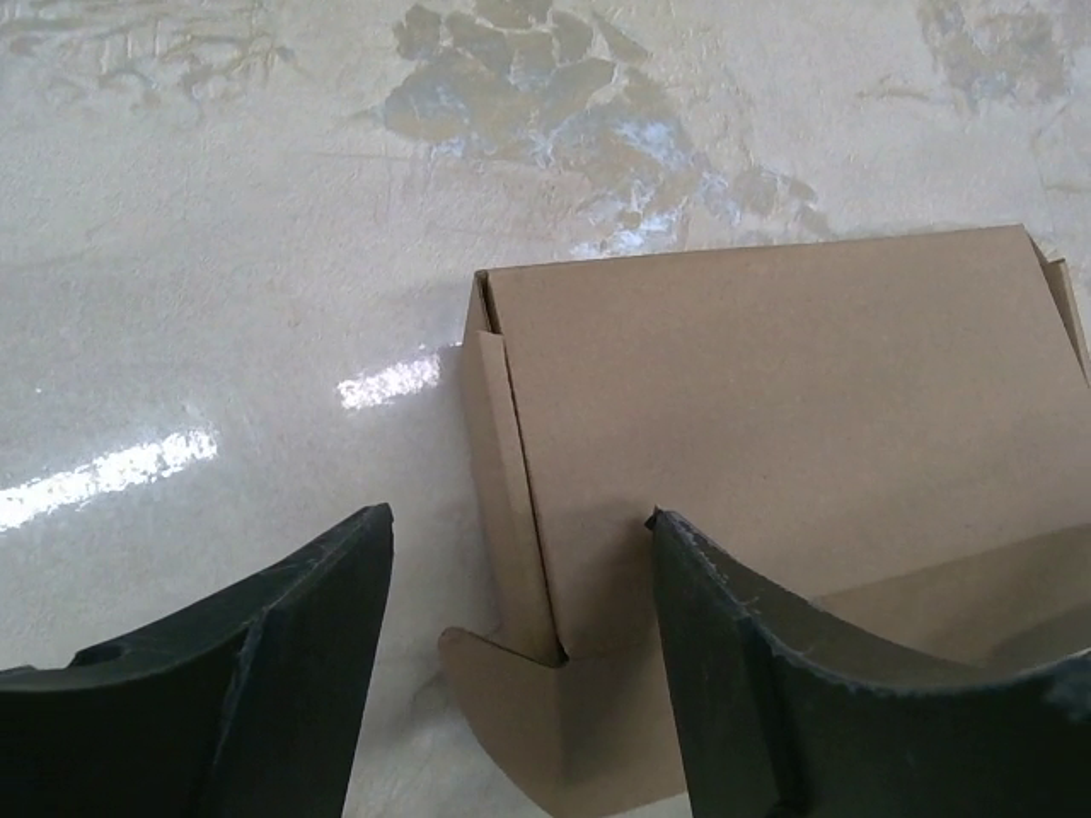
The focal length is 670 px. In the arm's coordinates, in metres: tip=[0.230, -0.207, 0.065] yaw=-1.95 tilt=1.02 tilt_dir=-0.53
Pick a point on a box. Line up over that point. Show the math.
Box: pixel (815, 399)
Spot straight below the gripper: (519, 524)
Error right in the picture ≈ 0.078 m
Error up in the picture ≈ 0.032 m
Picture right, in the arm's axes = (cos(yaw), sin(yaw)) = (cos(-1.95), sin(-1.95)) = (-0.370, -0.929)
Picture up, in the arm's axes = (-sin(yaw), cos(yaw)) = (0.929, -0.370)
Move = error right × picture right + error up × picture up = 0.078 × (-0.370, -0.929) + 0.032 × (0.929, -0.370) = (0.001, -0.084) m
Goal = tip + move = (0.230, -0.207) + (0.001, -0.084) = (0.231, -0.291) m
Length of the move = √(0.001² + (-0.084)²) = 0.084 m
Lined up before the move (within 0.02 m)? 0.084 ≥ 0.02, so no
